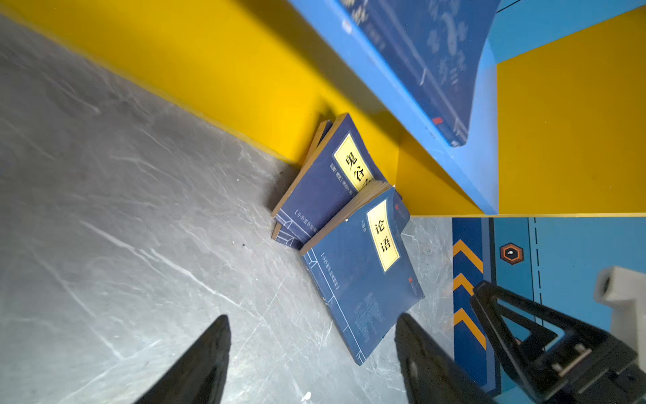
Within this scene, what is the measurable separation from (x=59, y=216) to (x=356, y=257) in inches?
9.59

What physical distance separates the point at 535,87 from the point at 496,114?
0.150 ft

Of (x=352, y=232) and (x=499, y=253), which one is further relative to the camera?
(x=499, y=253)

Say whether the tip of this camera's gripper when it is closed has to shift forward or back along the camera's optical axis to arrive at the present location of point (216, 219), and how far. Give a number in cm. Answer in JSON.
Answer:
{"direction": "forward", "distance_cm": 9.8}

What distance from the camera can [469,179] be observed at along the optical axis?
0.200 meters

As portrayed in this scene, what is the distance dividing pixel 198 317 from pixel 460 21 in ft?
0.899

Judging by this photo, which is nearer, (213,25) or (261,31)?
(213,25)

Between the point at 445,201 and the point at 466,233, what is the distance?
388 millimetres

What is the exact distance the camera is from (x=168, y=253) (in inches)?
6.59

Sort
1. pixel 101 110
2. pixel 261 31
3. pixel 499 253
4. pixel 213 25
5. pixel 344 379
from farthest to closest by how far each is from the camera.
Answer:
1. pixel 499 253
2. pixel 344 379
3. pixel 261 31
4. pixel 213 25
5. pixel 101 110

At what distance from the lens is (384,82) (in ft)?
0.383

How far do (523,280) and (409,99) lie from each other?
24.31 inches

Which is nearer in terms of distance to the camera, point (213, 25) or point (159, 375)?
point (159, 375)

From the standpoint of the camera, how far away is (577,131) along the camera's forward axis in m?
0.235

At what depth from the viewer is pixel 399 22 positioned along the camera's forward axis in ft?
0.338

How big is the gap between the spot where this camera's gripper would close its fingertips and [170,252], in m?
0.131

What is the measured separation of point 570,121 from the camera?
24.1 centimetres

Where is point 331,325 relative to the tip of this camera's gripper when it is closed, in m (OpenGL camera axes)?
(0.021, -0.092, -0.179)

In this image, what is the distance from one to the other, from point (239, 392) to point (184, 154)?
0.193 metres

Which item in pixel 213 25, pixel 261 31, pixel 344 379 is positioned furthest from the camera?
pixel 344 379

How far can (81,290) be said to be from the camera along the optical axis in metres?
0.137

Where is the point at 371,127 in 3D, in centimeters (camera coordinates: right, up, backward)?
(8.5, 10.0, -34.0)

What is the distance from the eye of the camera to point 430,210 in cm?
32.4

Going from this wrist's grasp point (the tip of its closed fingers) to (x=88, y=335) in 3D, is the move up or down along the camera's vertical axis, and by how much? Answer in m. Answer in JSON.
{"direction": "down", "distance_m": 0.028}

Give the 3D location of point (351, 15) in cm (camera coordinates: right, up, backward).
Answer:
(1.5, 6.9, -9.2)

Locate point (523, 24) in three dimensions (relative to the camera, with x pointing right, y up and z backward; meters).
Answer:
(0.430, 0.335, -0.466)

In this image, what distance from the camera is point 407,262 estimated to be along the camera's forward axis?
0.314m
